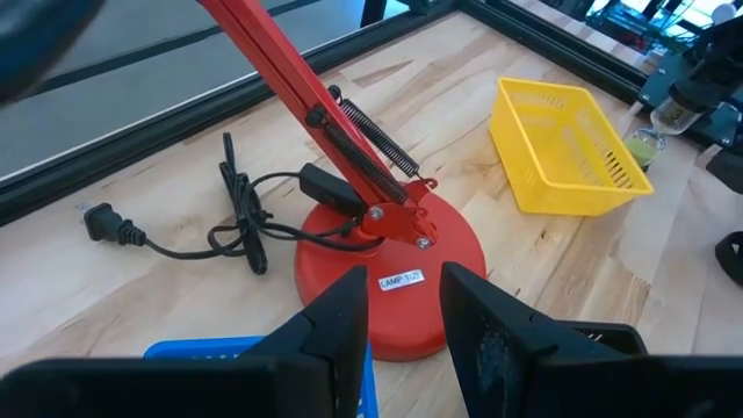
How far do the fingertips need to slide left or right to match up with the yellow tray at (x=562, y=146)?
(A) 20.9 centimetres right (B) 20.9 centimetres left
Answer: (A) 20.9 centimetres right
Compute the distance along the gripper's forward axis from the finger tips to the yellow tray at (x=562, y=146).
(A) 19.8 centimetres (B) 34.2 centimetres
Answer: (B) 34.2 centimetres
